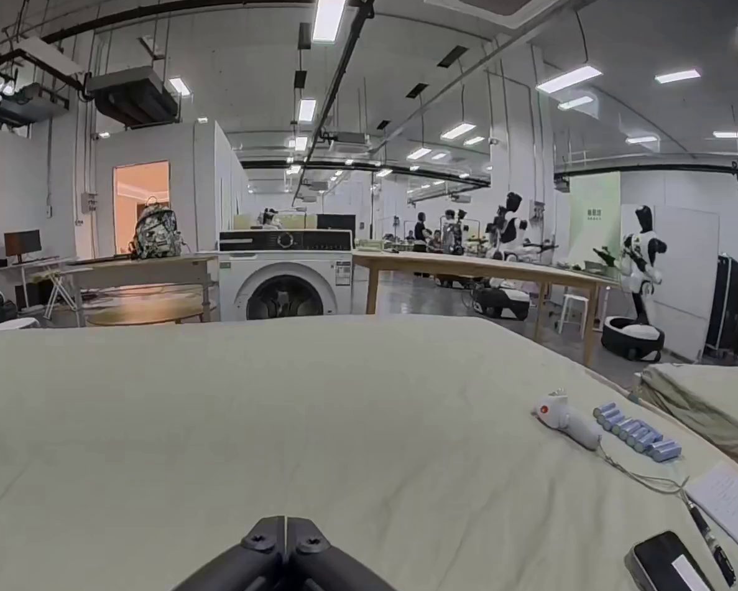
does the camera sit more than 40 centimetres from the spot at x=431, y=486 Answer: no
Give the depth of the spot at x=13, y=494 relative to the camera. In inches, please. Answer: 7.5 inches from the camera.
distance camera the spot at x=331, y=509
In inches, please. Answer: The camera is 11.4 inches from the spot at x=331, y=509.
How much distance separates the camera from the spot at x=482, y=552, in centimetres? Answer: About 24.6 centimetres.
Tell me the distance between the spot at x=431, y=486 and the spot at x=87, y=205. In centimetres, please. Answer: Looks like 701.4 centimetres.
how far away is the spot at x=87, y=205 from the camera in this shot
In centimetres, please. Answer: 488.3 centimetres or so.
